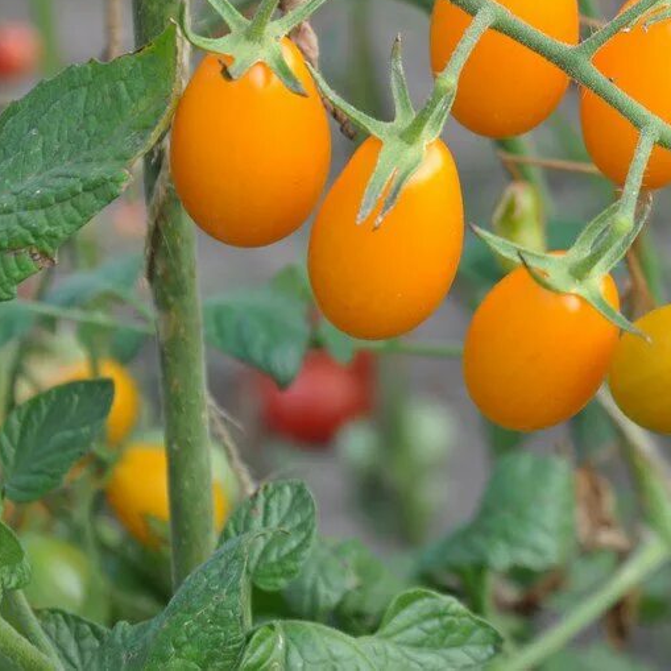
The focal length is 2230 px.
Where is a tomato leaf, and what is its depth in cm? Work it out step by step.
Position in the image: (386, 649)
Opposite edges: (245, 651), (497, 632)
Size in pixels = √((497 - 245)² + (651 - 632)²) = 253 px
Real size ≈ 4.9 cm
Depth = focal length × real size / size in pixels = 2230 × 4.9 / 253 = 43.2 cm
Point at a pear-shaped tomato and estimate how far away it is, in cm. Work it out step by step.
Position in the image: (388, 252)
Opposite edges: (347, 332), (439, 141)
Size in pixels = √((439 - 347)² + (332 - 141)²) = 212 px
Real size ≈ 3.8 cm
Depth = focal length × real size / size in pixels = 2230 × 3.8 / 212 = 40.0 cm
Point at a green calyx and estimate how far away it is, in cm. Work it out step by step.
Position in the image: (405, 121)
Opposite edges: (356, 222), (483, 8)
Size in pixels = √((483 - 356)² + (222 - 8)²) = 249 px
Real size ≈ 4.2 cm
Depth = focal length × real size / size in pixels = 2230 × 4.2 / 249 = 37.6 cm
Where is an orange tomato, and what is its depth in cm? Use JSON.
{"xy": [496, 57], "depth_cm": 40.9}
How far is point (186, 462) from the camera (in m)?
0.455
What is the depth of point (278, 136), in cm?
39.4
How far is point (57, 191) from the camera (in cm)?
39.0
